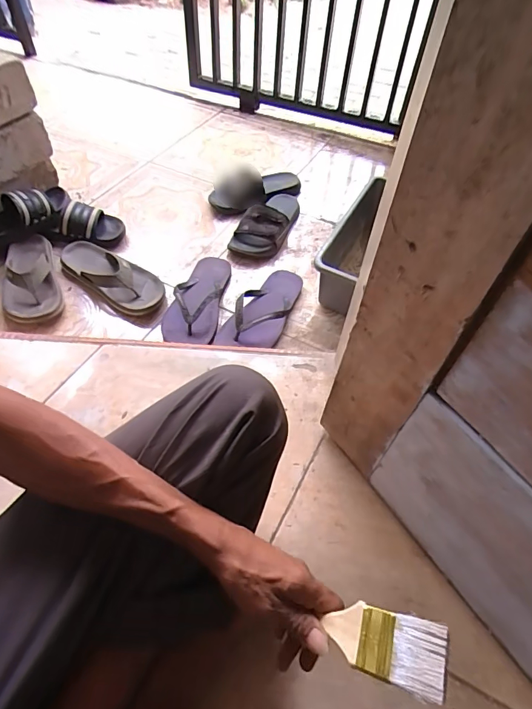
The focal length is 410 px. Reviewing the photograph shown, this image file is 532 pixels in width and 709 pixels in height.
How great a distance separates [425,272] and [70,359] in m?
0.59

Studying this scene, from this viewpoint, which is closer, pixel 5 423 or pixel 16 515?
pixel 5 423

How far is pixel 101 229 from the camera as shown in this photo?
1013 millimetres

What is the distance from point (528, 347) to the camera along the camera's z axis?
0.30m

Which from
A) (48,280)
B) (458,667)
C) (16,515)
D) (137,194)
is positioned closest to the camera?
(16,515)

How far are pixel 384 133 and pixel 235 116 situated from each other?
0.53 m

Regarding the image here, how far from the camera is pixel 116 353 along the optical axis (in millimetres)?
715

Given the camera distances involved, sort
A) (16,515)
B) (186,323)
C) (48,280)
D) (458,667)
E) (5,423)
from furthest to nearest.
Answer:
(48,280) > (186,323) > (458,667) > (16,515) > (5,423)

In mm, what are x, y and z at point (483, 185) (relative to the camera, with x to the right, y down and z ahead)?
(142, -111, 271)

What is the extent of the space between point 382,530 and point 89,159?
4.356ft

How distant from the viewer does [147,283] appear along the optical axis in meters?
0.90

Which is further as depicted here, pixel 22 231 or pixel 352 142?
pixel 352 142

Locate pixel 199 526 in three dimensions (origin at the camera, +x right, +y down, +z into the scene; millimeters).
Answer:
(-57, 149, 359)

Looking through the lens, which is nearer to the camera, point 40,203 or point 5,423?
point 5,423

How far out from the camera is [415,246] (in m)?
0.34

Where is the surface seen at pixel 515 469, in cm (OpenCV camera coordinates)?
(21.5, 9.9, 35.7)

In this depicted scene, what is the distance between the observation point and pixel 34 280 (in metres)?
0.83

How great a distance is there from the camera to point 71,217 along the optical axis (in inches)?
38.90

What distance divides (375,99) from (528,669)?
2.17 m

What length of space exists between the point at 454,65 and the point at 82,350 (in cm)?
65.1

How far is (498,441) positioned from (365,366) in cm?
15.5

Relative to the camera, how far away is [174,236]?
3.464 ft

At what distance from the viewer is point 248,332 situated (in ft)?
2.60
